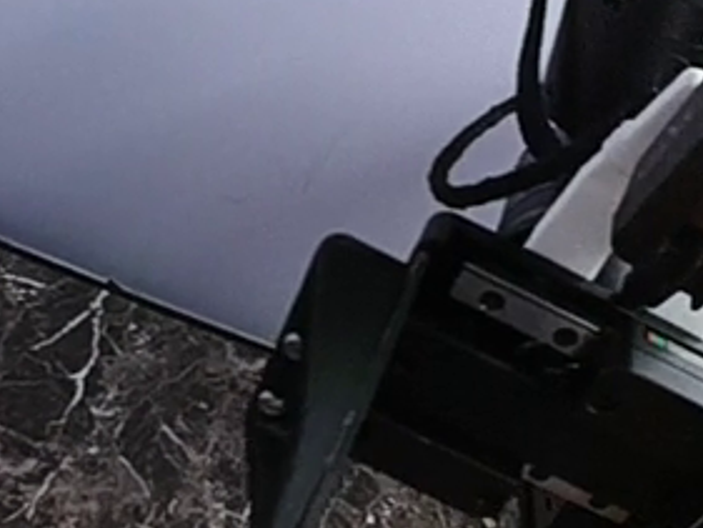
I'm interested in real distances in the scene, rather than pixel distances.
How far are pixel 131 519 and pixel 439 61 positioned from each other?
43.9 centimetres

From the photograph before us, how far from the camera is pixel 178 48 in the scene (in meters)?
0.73

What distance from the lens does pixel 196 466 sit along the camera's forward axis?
63.0 cm

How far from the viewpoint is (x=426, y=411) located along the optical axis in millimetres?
214

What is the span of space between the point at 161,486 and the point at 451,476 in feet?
1.42

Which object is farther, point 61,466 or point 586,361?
point 61,466

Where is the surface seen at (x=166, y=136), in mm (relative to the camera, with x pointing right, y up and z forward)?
(-170, 117, 773)

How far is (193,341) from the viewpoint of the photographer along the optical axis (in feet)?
2.48

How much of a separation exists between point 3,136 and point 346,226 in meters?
0.35

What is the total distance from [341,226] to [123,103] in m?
0.23

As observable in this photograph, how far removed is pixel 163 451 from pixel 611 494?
0.48m

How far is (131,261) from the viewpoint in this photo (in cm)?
84.0

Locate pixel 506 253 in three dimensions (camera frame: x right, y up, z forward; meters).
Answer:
(0.037, 0.002, 0.204)

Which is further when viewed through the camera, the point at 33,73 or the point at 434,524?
the point at 33,73

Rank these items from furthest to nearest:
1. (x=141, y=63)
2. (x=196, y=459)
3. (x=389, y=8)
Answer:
(x=141, y=63) → (x=389, y=8) → (x=196, y=459)

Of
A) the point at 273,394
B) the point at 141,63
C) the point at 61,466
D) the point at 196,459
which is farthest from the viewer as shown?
the point at 141,63

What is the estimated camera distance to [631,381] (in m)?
0.19

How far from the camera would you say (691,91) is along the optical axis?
0.16 metres

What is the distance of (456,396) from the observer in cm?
21.1

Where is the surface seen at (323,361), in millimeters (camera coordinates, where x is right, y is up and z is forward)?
(-5, -19, 169)

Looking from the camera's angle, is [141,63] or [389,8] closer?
[389,8]

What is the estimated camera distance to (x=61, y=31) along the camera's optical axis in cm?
73.8

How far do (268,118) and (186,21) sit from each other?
11.4 centimetres
